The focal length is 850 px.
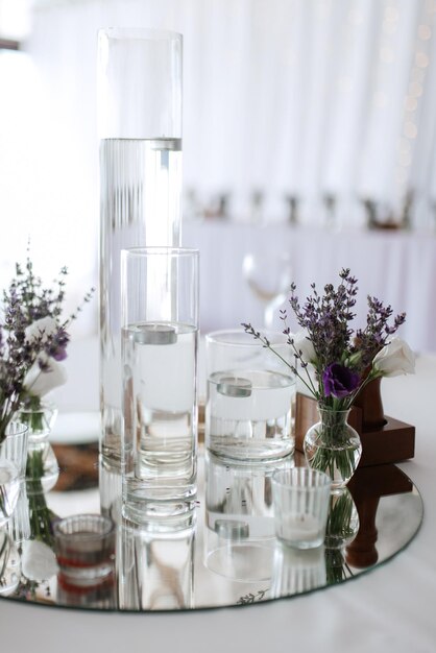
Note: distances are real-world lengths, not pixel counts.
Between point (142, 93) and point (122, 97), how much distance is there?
0.11ft

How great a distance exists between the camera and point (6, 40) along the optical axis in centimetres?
666

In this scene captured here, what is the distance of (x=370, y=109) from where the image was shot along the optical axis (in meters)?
5.54

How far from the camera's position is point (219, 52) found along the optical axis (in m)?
6.08

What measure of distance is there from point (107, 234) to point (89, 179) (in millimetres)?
5815

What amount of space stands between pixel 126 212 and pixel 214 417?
0.27m

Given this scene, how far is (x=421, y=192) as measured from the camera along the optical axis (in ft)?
17.8

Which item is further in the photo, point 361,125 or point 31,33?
point 31,33

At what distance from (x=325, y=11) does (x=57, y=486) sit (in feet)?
17.2

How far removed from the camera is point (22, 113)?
6.50 meters

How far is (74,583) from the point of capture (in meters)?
0.74

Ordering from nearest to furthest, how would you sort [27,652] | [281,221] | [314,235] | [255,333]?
[27,652] → [255,333] → [314,235] → [281,221]

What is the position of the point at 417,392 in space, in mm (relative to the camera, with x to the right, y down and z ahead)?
(347, 115, 1484)

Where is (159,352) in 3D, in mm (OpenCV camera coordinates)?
(-61, 26, 882)

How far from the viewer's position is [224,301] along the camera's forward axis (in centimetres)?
480

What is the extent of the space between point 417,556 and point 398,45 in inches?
201

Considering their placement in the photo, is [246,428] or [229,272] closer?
[246,428]

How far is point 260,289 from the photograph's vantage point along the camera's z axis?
238cm

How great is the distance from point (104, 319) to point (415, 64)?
4829 millimetres

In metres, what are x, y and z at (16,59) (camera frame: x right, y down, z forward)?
(-1.61, -2.13, 6.82)

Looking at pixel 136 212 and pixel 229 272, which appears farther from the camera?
pixel 229 272

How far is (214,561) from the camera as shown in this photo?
31.0 inches

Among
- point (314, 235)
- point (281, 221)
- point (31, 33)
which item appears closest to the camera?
point (314, 235)
